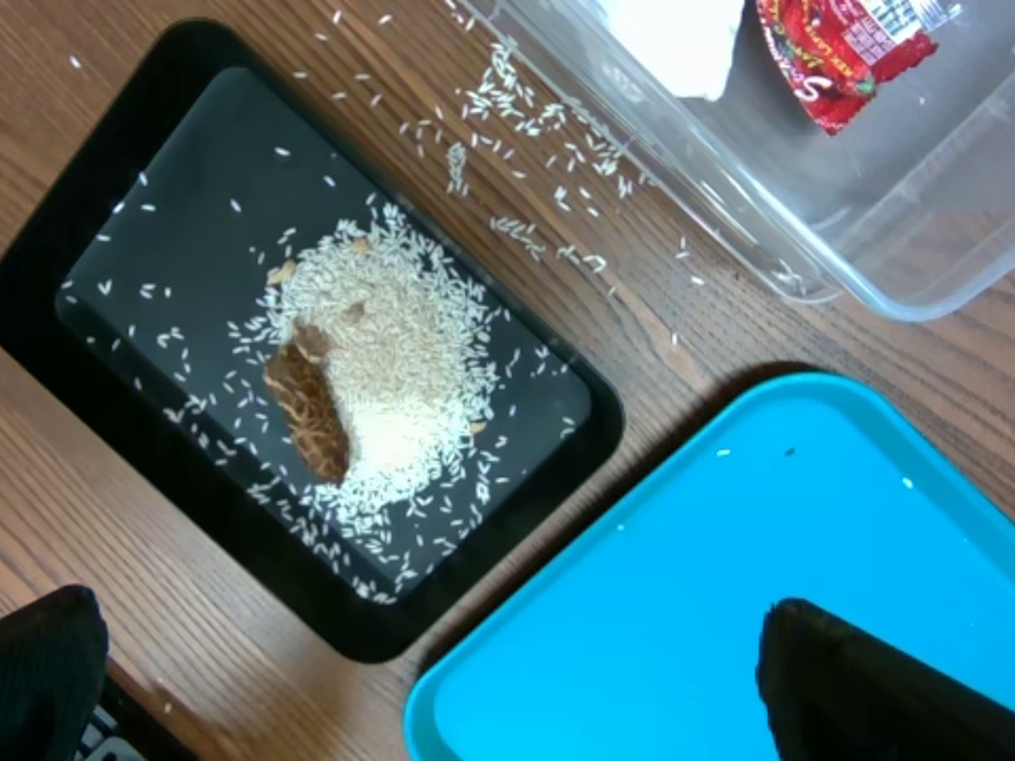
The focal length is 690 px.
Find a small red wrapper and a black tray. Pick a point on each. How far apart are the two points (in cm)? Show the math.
Small red wrapper: at (844, 43), depth ≈ 27.9 cm
Black tray: at (187, 130), depth ≈ 33.4 cm
Offset in the image plane ≈ 28.9 cm
Depth offset = 33.4 - 27.9 = 5.5 cm
Total distance = √(offset in the image plane² + depth offset²) = √(28.9² + 5.5²) = 29.4 cm
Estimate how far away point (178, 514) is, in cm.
37.5
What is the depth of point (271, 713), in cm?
39.2
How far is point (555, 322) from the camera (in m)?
0.33
